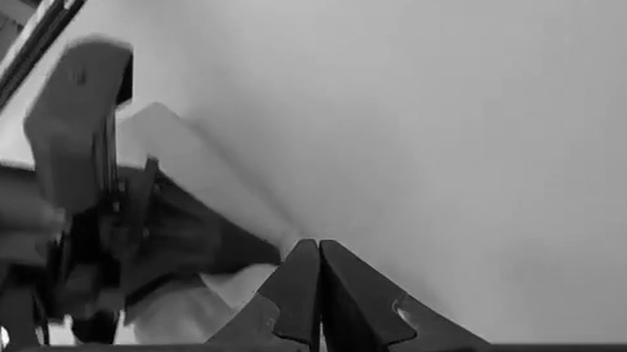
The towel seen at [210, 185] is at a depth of 258 mm.
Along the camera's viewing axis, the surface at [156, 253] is 181 mm out.
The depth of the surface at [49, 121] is 114 mm.
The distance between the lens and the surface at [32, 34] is 591 mm.
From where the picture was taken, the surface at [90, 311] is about 180 mm away.
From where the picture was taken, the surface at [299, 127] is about 264 mm away.
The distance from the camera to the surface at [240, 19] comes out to 341 mm.
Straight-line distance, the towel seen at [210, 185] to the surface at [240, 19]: 157 mm.
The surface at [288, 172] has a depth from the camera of 258 mm.
